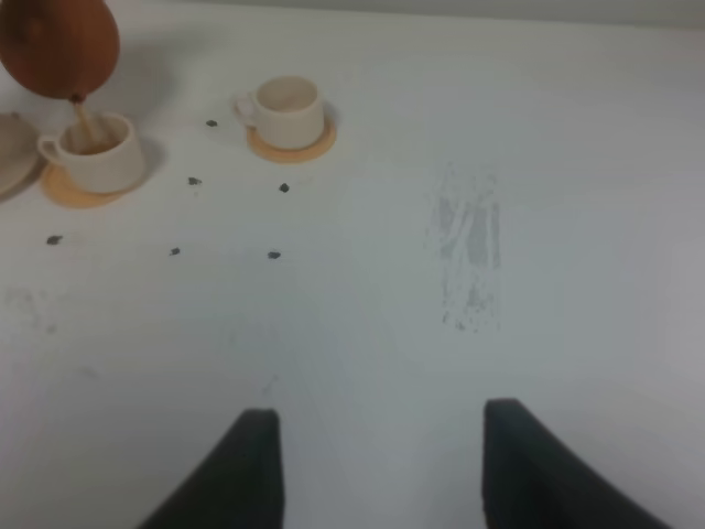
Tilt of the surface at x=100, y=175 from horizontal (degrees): 83 deg
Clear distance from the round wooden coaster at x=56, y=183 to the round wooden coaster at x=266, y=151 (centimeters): 9.5 cm
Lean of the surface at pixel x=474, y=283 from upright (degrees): 90 deg
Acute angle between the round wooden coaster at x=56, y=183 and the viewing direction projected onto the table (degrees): 72 deg
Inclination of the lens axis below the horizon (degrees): 47 deg
